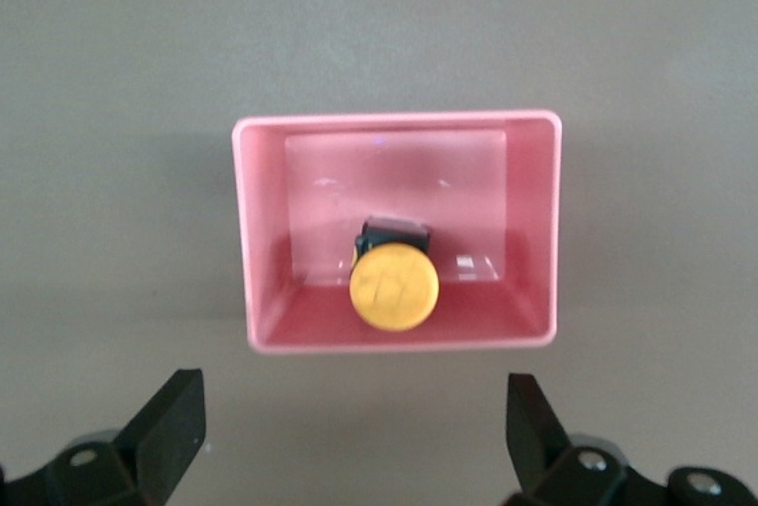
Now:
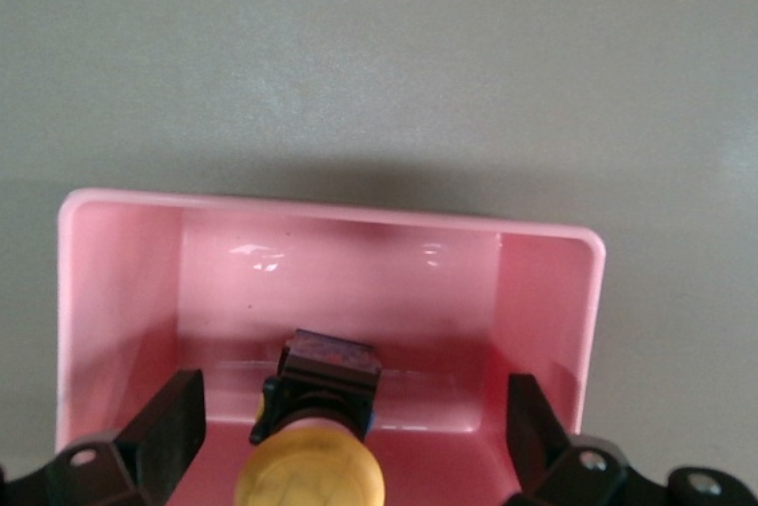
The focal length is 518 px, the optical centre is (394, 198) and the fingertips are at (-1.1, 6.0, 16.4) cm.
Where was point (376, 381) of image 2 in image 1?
[427, 235]
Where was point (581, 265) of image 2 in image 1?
[547, 137]
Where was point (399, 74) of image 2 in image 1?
[422, 29]
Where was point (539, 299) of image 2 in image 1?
[527, 170]
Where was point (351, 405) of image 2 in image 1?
[413, 242]
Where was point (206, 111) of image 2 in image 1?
[292, 72]
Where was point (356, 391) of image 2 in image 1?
[415, 240]
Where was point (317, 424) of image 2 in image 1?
[393, 245]
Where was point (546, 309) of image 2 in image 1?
[531, 175]
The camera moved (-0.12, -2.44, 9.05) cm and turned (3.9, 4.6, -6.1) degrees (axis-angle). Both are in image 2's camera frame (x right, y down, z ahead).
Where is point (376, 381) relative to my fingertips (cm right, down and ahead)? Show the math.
Match in image 1: (427, 235)
Lens distortion: small
With the camera's turn undone = (427, 235) rotated by (-3.9, -4.6, 6.1) degrees = (379, 272)
Shift in y = 272 − 381 = -109 px
Pixels from centre = 272 − 198 = 74 px
Depth = (focal length × move down − pixels from centre × move ahead) / shift = (518 × (-2.44) − 74 × 9.05) / (-109) = (-1263.92 − 669.7) / (-109) = -1933.62 / (-109) = 17.7 cm
Right of the camera = (x − centre x) × depth / focal length = (376 − 394) × 17.7 / 518 = -0.6 cm
Down from the camera = (y − centre y) × depth / focal length = (381 − 198) × 17.7 / 518 = 6.3 cm
From the fingertips = (right, down, depth) − fingertips = (-0.6, 6.3, 17.7) − (-1.1, 6.0, 16.4) = (0.5, 0.3, 1.3) cm
Would the fingertips close on that exact spot? maybe
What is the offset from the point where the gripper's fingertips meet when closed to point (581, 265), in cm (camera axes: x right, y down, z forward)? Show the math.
Match in image 1: (547, 137)
Lens distortion: small
With the camera's turn undone = (547, 137) rotated by (-3.9, -4.6, 6.1) degrees = (506, 187)
Shift in y = 187 − 265 = -78 px
Pixels from centre = 187 − 198 = -11 px
Depth = (focal length × move down − pixels from centre × move ahead) / shift = (518 × (-2.44) − (-11) × 9.05) / (-78) = (-1263.92 − (-99.55)) / (-78) = -1164.37 / (-78) = 14.9 cm
Right of the camera = (x − centre x) × depth / focal length = (581 − 394) × 14.9 / 518 = 5.4 cm
Down from the camera = (y − centre y) × depth / focal length = (265 − 198) × 14.9 / 518 = 1.9 cm
From the fingertips = (right, down, depth) − fingertips = (5.4, 1.9, 14.9) − (-1.1, 6.0, 16.4) = (6.5, -4.1, -1.5) cm
Would the fingertips close on that exact spot? no
